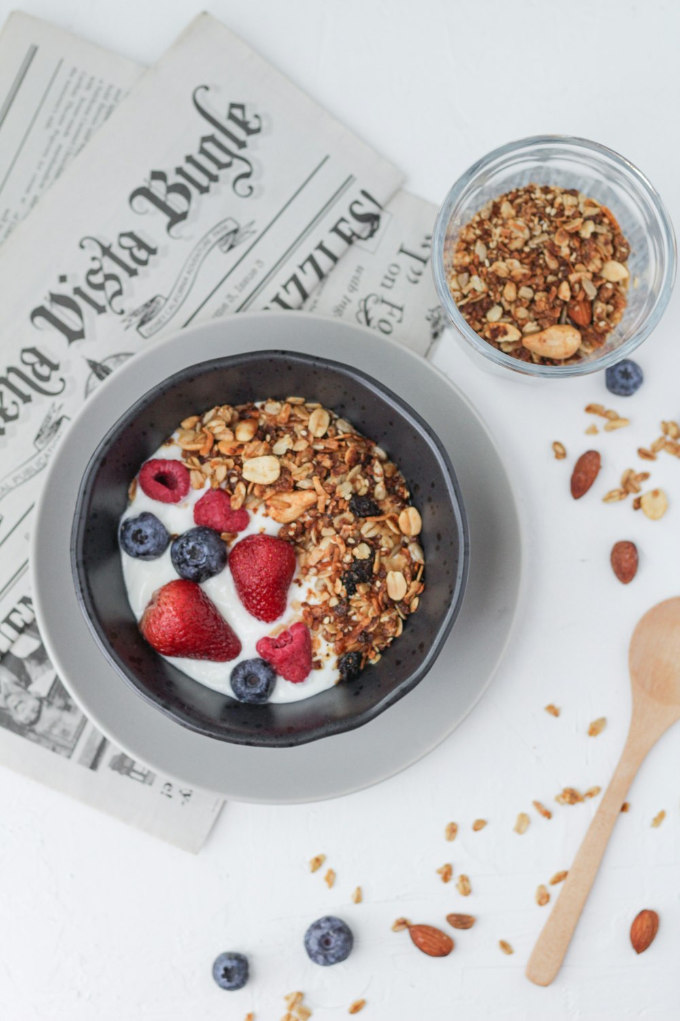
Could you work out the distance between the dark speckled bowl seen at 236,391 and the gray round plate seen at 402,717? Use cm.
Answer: About 14.6 centimeters.
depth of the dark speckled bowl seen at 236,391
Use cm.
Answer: 42.9 centimeters, roughly.
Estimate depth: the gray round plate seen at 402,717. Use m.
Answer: Approximately 0.438 meters.
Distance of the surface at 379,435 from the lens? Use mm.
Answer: 430 millimeters or so.
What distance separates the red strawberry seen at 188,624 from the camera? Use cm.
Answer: About 40.1 centimeters from the camera.
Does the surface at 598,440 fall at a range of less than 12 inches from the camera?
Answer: no
